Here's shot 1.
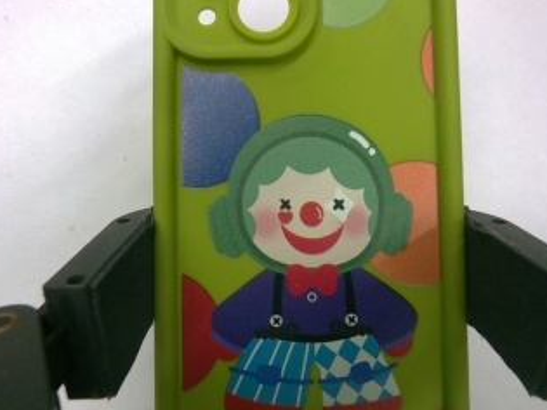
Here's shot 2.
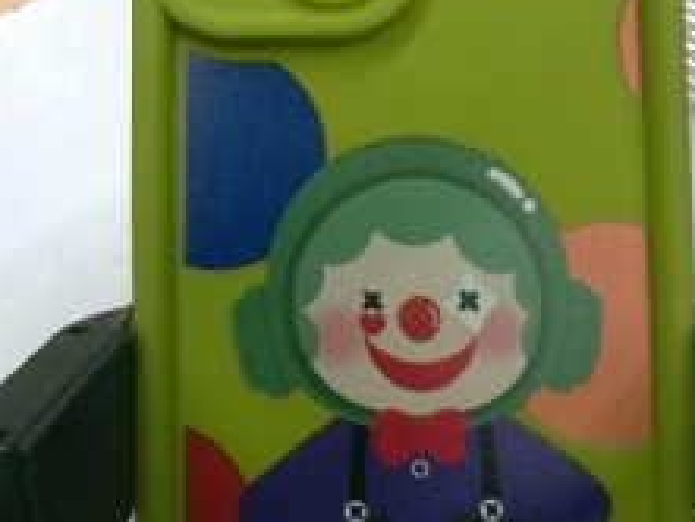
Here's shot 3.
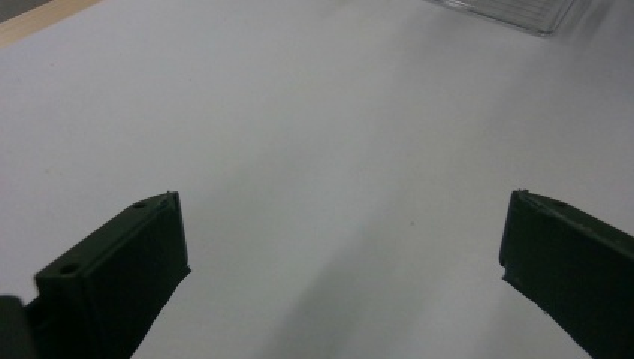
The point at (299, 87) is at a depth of two hundred forty-two millimetres.
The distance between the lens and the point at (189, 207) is one hundred eighty-seven millimetres.
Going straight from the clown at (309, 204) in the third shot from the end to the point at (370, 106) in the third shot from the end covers twenty-six millimetres.
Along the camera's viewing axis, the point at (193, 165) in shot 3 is two hundred three millimetres out.
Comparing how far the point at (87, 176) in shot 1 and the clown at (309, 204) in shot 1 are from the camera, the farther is the point at (87, 176) in shot 1.
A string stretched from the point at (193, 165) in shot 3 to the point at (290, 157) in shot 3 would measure sixty-one millimetres.
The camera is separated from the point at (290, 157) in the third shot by two hundred five millimetres.
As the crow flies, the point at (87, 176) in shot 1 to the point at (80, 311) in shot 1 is one hundred nine millimetres.
